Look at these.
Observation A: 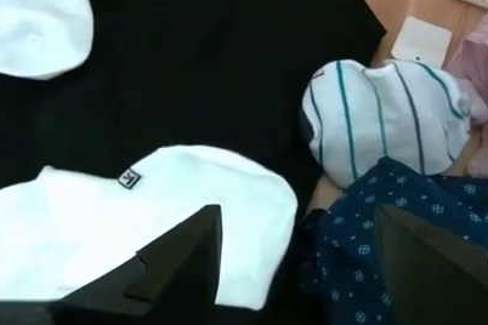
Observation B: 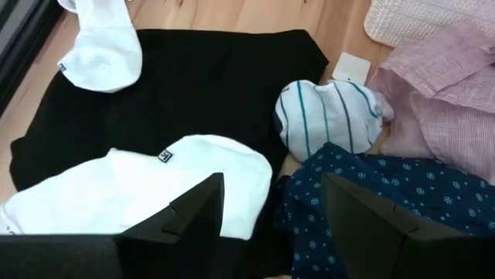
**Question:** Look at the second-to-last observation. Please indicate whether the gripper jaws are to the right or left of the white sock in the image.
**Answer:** right

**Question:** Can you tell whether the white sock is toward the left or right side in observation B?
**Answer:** left

